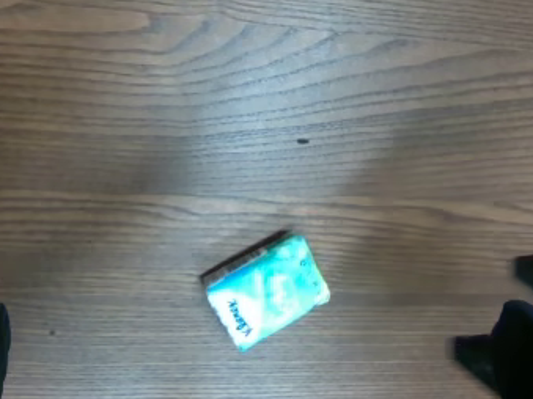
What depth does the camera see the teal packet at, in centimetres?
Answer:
34.1
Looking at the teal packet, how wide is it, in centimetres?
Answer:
7.3
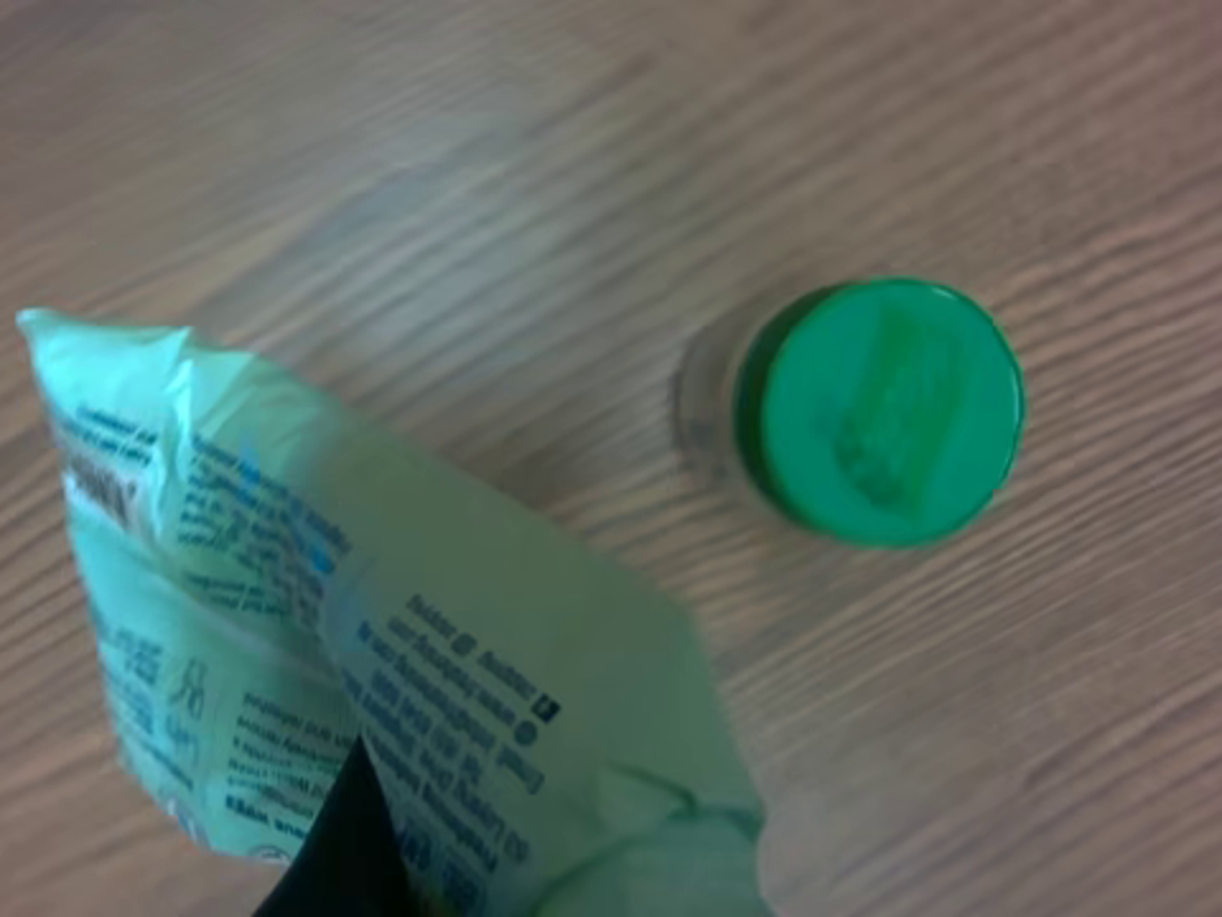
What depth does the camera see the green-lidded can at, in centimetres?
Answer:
19.5
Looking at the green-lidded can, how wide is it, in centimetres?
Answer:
6.1
